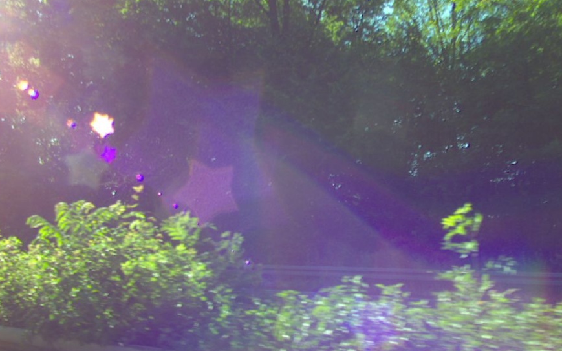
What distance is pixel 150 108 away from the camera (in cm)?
2410

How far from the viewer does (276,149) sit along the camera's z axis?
24.9m

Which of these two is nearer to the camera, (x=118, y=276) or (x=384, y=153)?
(x=118, y=276)

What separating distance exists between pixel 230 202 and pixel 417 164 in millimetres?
6949

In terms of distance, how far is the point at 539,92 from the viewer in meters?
18.4

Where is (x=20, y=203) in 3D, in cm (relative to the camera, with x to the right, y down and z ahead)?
(-1412, 144, 3360)

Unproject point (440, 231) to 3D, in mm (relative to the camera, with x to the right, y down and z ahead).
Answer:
(4933, 1763, 20949)

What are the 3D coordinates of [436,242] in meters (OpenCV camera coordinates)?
(4.91, 2.11, 21.21)

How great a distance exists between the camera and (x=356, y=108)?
22.0 meters

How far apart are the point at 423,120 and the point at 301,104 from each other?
50.8 ft

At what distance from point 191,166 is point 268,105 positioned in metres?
5.19

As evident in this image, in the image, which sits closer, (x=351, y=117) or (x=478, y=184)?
(x=478, y=184)

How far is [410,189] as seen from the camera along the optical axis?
23063 mm

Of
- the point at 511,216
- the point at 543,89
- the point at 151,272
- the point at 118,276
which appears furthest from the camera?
the point at 511,216

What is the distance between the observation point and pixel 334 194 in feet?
75.0

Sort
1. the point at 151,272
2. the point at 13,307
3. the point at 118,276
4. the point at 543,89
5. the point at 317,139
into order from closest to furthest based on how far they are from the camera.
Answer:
the point at 151,272 < the point at 118,276 < the point at 13,307 < the point at 543,89 < the point at 317,139

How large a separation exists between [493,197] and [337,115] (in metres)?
5.39

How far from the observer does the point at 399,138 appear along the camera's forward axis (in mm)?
22184

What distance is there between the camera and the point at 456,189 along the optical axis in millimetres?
20829

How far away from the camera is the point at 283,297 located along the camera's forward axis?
4.57m

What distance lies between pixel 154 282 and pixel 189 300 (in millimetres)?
422

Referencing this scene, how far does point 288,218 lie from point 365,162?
3.35 meters

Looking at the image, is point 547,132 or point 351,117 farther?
point 351,117
